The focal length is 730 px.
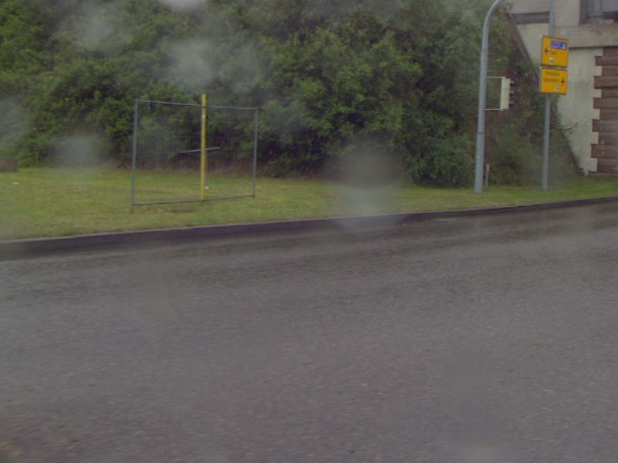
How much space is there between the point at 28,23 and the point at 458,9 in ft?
52.2

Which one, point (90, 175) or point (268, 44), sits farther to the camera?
point (268, 44)

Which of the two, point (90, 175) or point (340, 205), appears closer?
point (340, 205)

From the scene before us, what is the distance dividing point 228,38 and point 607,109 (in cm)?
1577

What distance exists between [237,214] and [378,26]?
1216 cm

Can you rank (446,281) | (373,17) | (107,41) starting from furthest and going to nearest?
(107,41) > (373,17) > (446,281)

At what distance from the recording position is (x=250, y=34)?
2344cm

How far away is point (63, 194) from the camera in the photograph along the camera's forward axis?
14.9m

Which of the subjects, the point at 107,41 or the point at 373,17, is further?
the point at 107,41

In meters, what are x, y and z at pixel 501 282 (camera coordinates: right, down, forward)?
(2.20, 0.55, 8.51)

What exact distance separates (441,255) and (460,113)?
16.0m

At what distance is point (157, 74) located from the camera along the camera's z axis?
23.0 m

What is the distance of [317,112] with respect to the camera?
68.3 ft

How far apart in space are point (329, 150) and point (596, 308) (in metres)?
14.3

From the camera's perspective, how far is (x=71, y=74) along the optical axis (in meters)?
23.5

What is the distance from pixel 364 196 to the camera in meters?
16.8

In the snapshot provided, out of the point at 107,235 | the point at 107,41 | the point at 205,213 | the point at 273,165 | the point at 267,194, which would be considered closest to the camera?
the point at 107,235

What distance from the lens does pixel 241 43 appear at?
23188mm

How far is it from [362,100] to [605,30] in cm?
1356

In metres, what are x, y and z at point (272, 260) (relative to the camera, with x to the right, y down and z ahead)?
(-0.47, 0.35, 9.22)

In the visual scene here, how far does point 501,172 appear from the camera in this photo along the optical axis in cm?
2503

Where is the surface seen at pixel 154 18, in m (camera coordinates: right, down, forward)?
(-5.12, -6.76, 23.26)

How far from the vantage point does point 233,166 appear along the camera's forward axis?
21903mm
